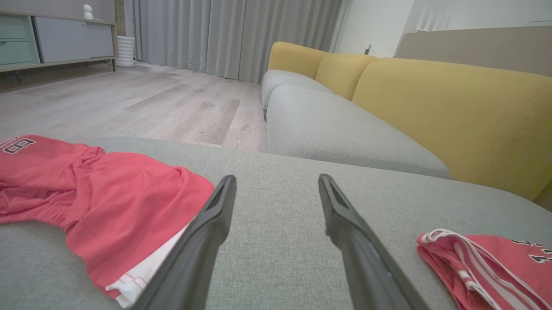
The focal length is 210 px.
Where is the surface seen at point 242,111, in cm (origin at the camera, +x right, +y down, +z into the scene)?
(-31.1, -49.1, 193.5)

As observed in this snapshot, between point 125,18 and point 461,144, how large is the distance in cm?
362.0

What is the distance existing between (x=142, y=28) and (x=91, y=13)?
41.69 inches

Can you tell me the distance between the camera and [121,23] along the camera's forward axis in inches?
97.82

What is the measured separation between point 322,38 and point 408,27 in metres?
1.986

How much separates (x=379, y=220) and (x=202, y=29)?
3.777m

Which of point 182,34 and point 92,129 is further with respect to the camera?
point 182,34

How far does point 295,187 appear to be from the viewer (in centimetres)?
30.8

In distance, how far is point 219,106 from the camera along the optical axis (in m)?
1.936

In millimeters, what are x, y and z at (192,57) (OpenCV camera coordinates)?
(-1319, -1714, 3310)

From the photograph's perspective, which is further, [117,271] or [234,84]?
[234,84]

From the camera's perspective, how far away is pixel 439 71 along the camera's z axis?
88.6 cm

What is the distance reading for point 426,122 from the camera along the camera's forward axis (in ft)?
2.870

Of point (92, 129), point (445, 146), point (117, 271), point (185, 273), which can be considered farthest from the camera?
point (92, 129)

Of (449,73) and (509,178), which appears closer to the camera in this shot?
(509,178)

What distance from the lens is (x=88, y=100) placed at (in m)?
1.440

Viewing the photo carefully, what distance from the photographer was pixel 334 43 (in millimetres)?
3160

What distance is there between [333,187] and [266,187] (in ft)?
0.668

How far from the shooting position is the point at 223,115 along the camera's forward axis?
1.717 m

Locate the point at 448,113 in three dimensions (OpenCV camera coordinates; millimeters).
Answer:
(656, -196, 783)

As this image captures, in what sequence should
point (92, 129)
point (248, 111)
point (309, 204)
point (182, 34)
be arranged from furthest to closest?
point (182, 34)
point (248, 111)
point (92, 129)
point (309, 204)

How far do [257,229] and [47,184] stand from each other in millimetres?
218

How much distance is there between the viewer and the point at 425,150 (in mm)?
758
